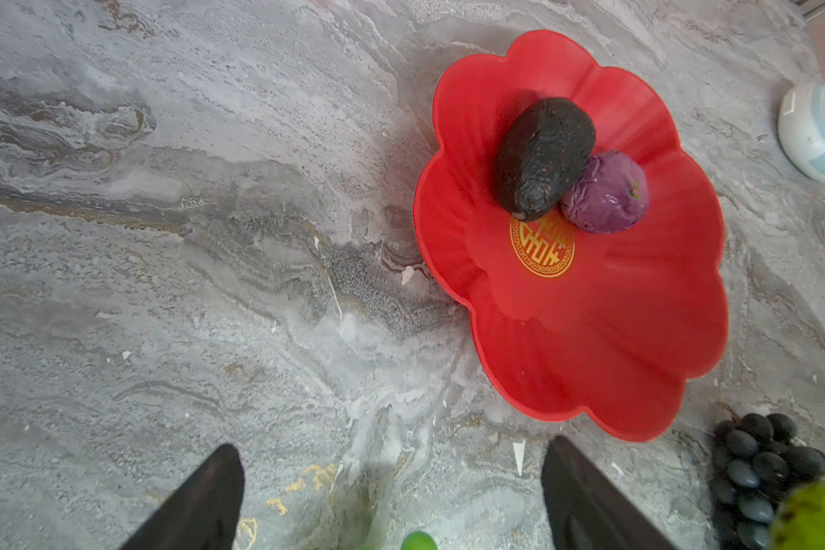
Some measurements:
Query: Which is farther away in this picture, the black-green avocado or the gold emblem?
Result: The gold emblem
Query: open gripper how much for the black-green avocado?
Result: 5.4 centimetres
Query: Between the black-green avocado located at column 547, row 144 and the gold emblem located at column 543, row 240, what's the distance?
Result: 7.5 centimetres
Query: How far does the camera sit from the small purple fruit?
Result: 26.1 centimetres
